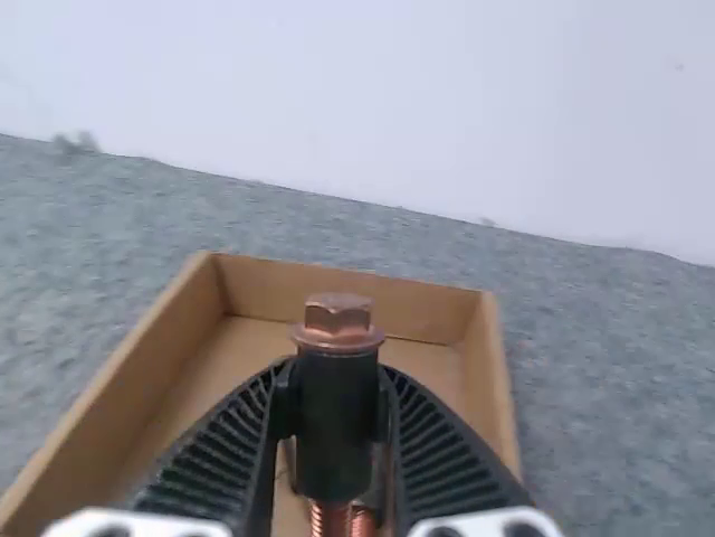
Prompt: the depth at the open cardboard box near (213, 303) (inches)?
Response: roughly 10.4 in

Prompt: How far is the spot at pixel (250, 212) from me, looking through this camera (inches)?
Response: roughly 14.9 in

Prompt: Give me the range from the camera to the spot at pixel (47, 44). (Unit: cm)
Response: roughly 39.8 cm

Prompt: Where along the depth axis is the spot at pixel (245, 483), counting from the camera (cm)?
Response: roughly 8.3 cm

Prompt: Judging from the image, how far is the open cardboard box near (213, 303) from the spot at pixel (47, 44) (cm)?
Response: roughly 29.4 cm

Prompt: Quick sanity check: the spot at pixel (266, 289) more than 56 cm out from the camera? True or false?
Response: false

